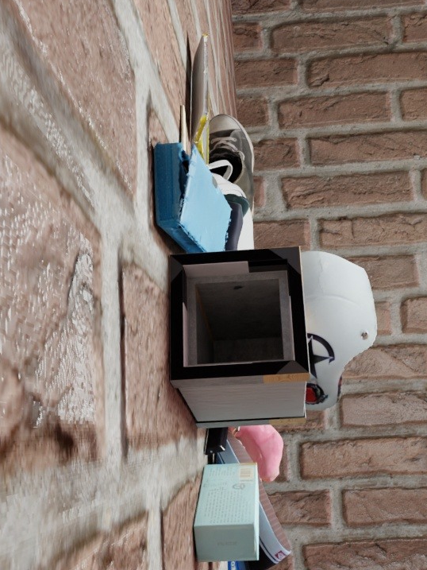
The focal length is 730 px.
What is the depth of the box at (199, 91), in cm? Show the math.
Edge pixels: (204, 34), (204, 161)
Physical size ~ 20.3 cm
Apparent size = 161 - 34 = 127 px
Distance = focal length * physical size / apparent size = 730 * 20.3 / 127 = 116.7 cm
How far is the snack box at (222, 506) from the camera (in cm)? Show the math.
Edge pixels: (226, 464), (226, 561)
Physical size ~ 12.5 cm
Apparent size = 561 - 464 = 97 px
Distance = focal length * physical size / apparent size = 730 * 12.5 / 97 = 94.1 cm
